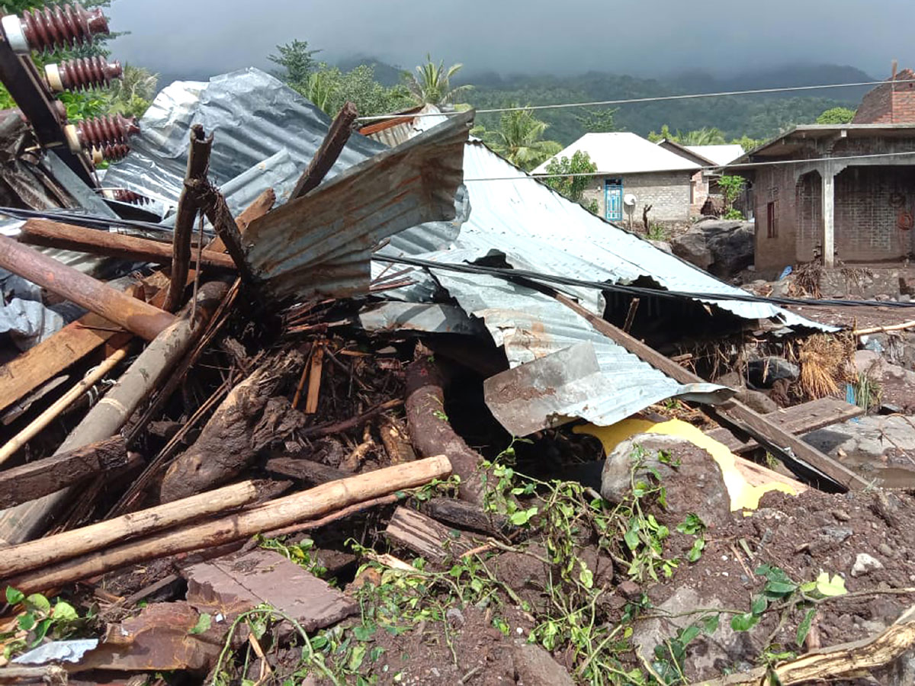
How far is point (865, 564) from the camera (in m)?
3.115
